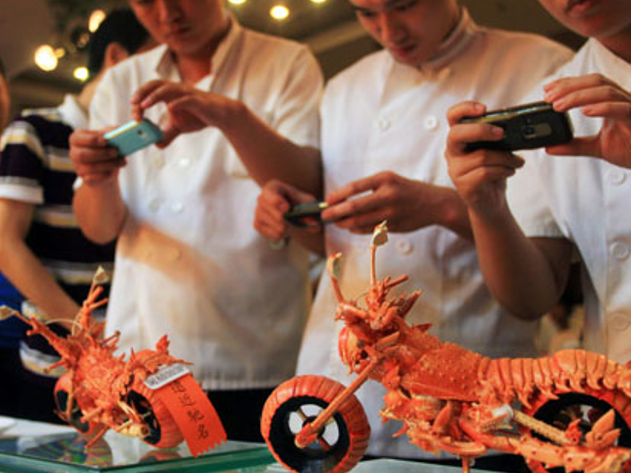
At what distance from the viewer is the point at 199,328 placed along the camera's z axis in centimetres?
159

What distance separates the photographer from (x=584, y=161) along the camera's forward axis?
1.18 metres

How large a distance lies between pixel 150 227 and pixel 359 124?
1.72 feet

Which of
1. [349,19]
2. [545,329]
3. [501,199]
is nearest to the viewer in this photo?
[501,199]

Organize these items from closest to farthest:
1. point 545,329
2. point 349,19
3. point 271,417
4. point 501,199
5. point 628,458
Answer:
point 628,458 < point 271,417 < point 501,199 < point 545,329 < point 349,19

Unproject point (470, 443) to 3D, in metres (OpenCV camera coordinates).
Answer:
(0.16, 0.21, 0.76)

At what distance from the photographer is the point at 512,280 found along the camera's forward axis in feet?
3.70

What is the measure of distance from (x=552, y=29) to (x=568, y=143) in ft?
1.58

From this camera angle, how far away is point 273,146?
145cm

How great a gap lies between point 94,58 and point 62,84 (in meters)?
0.21

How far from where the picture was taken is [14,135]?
1.85 meters

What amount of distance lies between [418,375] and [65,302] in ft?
4.07

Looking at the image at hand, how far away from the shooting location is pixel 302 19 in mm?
1778

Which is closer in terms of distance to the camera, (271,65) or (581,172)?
(581,172)

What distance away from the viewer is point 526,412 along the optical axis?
2.51ft

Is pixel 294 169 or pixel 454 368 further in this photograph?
pixel 294 169

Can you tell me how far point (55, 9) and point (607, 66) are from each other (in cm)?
178

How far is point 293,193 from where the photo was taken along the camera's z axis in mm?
1385

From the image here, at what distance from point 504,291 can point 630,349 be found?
20 cm

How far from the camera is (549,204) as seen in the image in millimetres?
1233

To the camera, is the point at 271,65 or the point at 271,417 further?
the point at 271,65

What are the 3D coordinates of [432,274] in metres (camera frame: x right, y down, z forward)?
(0.21, 0.07, 1.36)

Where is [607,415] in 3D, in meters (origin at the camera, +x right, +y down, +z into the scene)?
(0.27, 0.16, 0.69)
